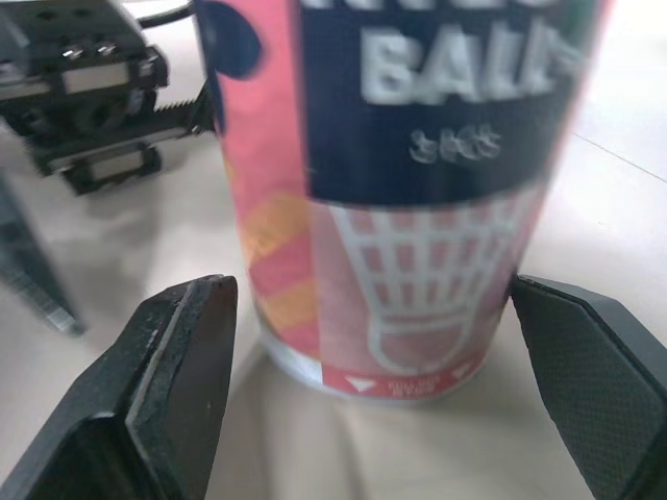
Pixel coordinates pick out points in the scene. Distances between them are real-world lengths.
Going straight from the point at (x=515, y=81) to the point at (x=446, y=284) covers 3 cm.
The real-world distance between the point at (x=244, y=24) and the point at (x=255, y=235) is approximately 3 cm.
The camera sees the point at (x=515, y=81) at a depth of 5 cm.
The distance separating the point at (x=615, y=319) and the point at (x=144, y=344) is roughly 8 cm.
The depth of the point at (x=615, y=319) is 7 cm.
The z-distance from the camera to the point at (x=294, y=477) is 8 cm.
